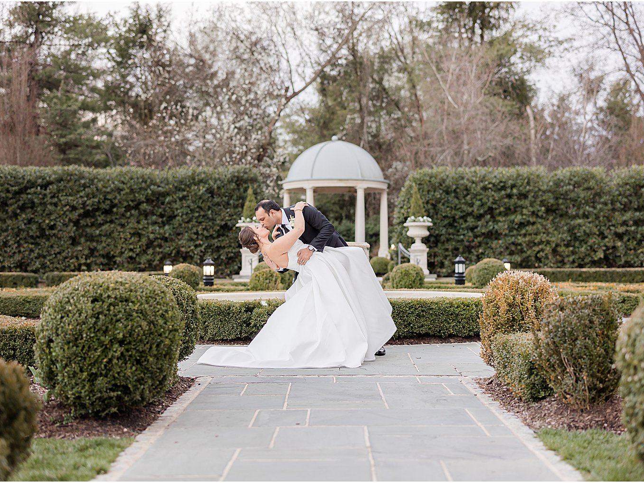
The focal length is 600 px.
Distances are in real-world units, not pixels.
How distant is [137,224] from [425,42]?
15276 millimetres

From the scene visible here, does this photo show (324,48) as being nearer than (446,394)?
No

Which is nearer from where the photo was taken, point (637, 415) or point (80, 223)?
point (637, 415)

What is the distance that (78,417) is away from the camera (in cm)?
411

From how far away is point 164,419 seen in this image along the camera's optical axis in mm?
4236

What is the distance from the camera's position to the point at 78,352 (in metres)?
3.90

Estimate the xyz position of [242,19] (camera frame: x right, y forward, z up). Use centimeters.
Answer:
(-322, 2441, 905)

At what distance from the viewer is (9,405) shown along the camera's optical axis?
2.98 meters

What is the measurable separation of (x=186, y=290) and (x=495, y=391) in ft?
9.48

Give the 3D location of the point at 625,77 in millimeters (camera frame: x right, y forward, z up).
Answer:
(11970, 23611, 6474)

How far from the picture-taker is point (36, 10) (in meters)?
23.6

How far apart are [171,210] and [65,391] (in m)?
13.4

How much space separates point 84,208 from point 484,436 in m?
15.0

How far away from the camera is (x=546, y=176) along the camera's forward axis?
16.9 m

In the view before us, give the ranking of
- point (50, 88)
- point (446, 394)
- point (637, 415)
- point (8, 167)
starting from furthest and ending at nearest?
point (50, 88), point (8, 167), point (446, 394), point (637, 415)

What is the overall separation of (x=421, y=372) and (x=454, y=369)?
451 mm

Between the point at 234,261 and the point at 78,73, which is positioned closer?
the point at 234,261

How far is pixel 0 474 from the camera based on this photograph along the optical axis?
2.64 metres

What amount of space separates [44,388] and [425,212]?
13413 millimetres

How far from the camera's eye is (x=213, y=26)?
24.4 metres

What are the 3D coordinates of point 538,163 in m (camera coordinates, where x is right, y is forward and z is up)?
(8.83, 24.43, 3.18)

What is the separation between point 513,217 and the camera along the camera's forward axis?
1693 cm

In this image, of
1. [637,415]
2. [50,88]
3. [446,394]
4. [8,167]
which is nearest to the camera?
[637,415]
